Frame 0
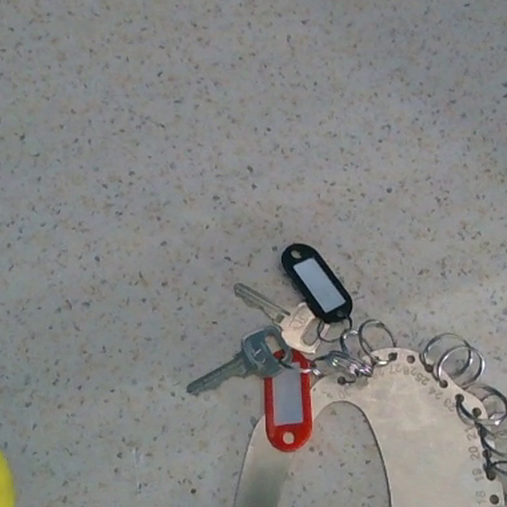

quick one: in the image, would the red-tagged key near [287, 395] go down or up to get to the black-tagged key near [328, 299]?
up
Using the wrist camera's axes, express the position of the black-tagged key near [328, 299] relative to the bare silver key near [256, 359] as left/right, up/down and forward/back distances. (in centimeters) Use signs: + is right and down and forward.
[+3.7, -2.9, +1.0]
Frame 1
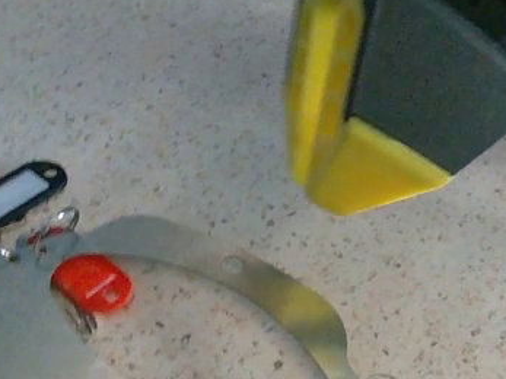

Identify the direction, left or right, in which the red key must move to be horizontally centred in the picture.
right
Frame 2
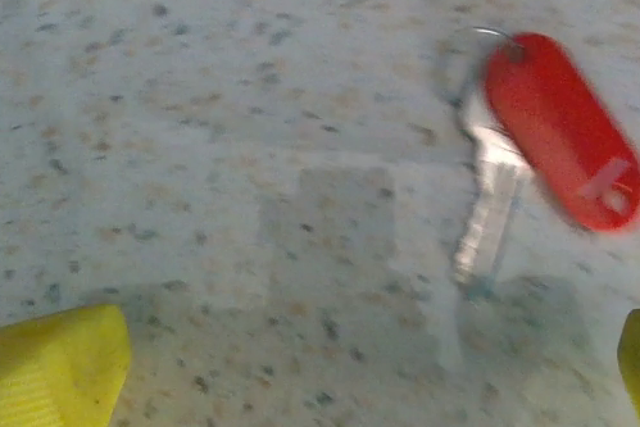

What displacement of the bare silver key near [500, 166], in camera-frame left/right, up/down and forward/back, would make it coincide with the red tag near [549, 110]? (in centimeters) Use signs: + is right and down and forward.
[+1.0, -1.2, -0.2]
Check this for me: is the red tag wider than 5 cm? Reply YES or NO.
NO
